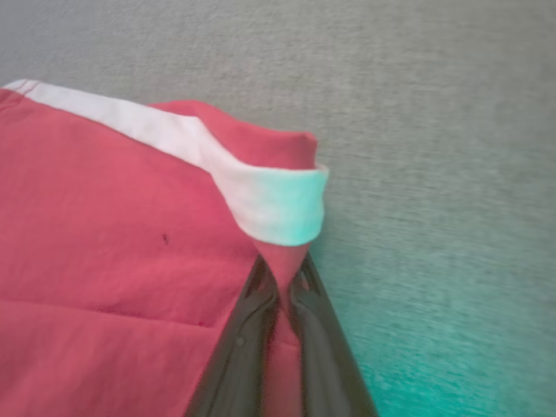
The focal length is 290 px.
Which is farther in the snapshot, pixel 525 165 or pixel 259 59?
pixel 259 59

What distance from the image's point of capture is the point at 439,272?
9.1 cm

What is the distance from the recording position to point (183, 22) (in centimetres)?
17.3

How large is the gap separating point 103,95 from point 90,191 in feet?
0.239

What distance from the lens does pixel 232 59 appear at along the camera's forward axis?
14.8cm

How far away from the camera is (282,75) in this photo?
13.6 cm

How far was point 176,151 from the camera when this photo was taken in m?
0.124

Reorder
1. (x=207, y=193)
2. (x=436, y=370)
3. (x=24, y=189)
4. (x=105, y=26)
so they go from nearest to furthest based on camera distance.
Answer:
(x=436, y=370) < (x=207, y=193) < (x=24, y=189) < (x=105, y=26)

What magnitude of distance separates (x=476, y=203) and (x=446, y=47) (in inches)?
2.75

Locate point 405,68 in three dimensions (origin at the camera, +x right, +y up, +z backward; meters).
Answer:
(0.053, 0.058, -0.122)

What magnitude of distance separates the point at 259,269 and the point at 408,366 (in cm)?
5.6

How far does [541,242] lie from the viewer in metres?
0.087

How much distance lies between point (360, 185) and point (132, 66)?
0.148 m

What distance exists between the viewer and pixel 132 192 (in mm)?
120

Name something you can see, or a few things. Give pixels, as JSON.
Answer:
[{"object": "white band", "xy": [257, 196]}]

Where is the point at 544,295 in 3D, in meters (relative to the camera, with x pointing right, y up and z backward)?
(0.082, -0.026, -0.082)

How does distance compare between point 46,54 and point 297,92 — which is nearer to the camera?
point 297,92

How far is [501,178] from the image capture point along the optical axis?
0.097m
